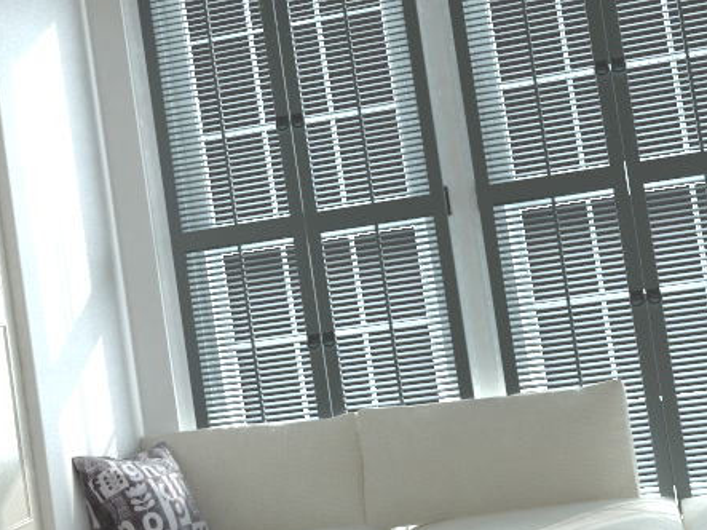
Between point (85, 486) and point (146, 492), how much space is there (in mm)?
176

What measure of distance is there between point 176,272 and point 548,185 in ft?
3.82

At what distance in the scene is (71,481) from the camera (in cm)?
378

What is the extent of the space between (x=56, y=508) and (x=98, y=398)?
1.55 feet

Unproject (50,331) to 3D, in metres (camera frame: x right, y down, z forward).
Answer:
(-0.82, 0.18, 3.79)

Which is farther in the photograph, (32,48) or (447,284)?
(447,284)

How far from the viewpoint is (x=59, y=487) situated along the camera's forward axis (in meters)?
3.70

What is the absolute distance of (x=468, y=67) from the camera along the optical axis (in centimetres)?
422

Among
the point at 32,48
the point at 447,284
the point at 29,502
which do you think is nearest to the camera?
the point at 29,502

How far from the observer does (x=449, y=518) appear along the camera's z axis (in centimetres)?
410

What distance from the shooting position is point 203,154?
437cm

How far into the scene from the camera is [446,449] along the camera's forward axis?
4.10m

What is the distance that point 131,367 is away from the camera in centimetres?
438

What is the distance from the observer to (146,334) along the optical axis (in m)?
4.43

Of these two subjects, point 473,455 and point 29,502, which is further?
point 473,455

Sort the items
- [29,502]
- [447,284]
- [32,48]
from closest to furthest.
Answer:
[29,502] → [32,48] → [447,284]

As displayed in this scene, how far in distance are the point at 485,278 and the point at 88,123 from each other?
130cm

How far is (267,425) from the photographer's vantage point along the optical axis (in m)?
4.29

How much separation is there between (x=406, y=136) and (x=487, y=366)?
74cm

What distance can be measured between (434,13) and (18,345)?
5.29 ft

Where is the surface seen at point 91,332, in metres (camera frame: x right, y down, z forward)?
(-0.76, 0.20, 4.09)

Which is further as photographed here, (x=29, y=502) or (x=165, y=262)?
(x=165, y=262)

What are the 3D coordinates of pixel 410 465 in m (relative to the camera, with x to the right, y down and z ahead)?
(0.16, 0.58, 4.11)
